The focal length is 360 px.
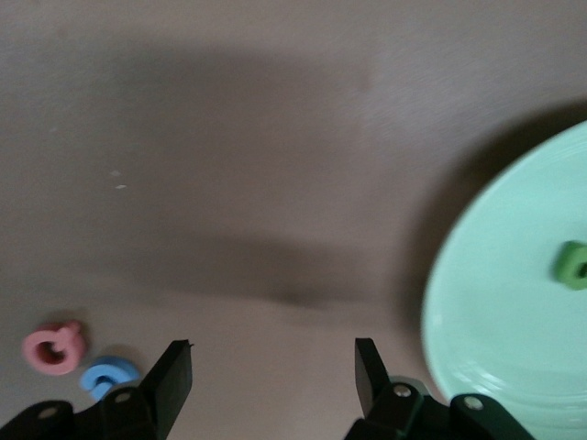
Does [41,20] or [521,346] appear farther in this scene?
[521,346]

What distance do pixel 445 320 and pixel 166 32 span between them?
19.9 centimetres

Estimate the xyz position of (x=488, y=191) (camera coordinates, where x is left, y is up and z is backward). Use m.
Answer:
(-0.084, 0.013, -0.154)

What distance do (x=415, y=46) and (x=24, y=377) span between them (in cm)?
30.2

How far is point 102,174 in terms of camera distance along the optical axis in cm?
18.3

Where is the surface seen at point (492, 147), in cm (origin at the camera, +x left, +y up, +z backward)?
(-9.6, 3.7, -17.3)

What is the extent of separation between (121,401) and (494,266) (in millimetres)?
182

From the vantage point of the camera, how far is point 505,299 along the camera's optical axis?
7.73 inches

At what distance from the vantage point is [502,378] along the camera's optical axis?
21.2cm

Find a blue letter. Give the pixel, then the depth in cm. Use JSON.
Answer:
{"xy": [108, 376], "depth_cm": 21.7}

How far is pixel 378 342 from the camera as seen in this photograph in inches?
8.38

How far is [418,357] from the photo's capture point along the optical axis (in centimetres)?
21.6

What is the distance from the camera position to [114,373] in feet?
0.709

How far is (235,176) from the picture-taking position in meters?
0.182

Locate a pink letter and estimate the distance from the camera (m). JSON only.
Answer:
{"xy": [56, 348], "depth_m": 0.210}

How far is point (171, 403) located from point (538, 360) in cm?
20.9

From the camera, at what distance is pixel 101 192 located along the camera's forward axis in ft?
0.611

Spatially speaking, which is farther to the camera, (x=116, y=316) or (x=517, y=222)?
(x=116, y=316)

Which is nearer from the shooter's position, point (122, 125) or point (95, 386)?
point (122, 125)
